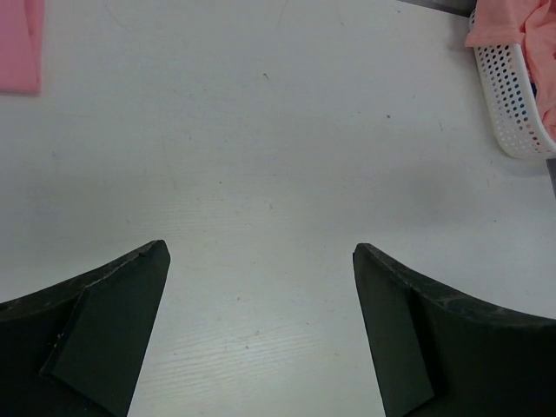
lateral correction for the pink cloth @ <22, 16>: Left
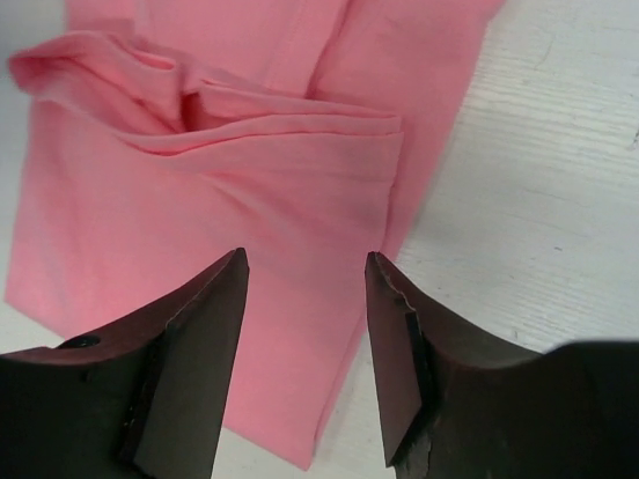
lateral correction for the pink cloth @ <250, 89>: Left
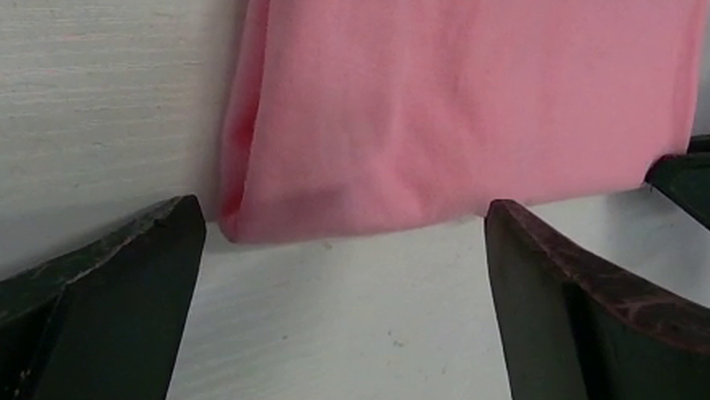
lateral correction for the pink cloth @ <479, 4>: Right
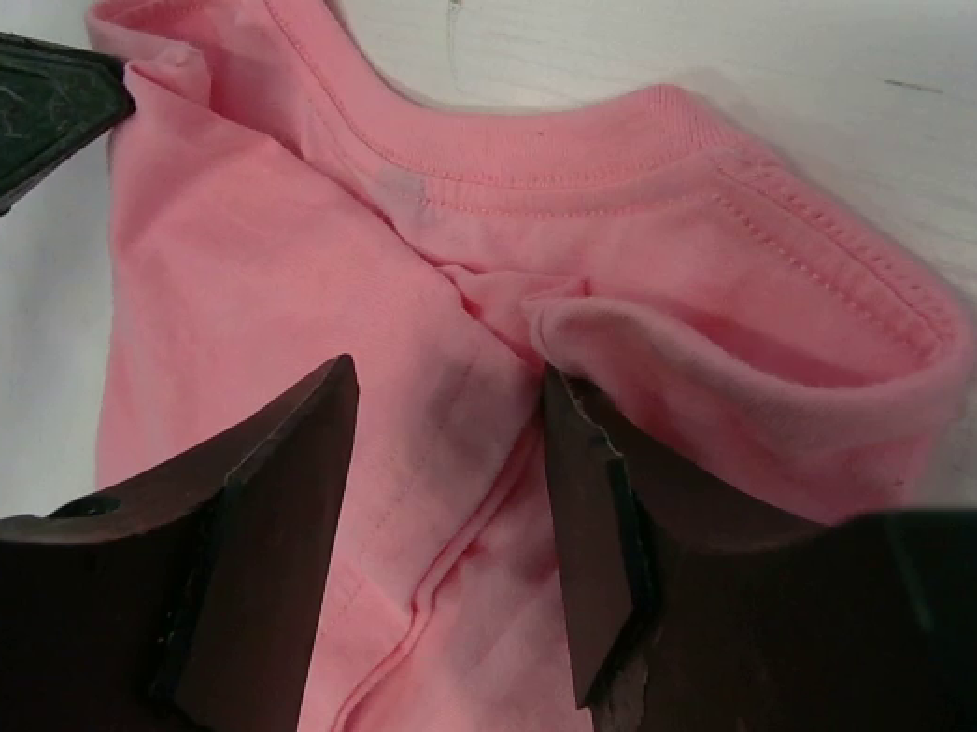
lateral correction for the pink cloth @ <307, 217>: Left
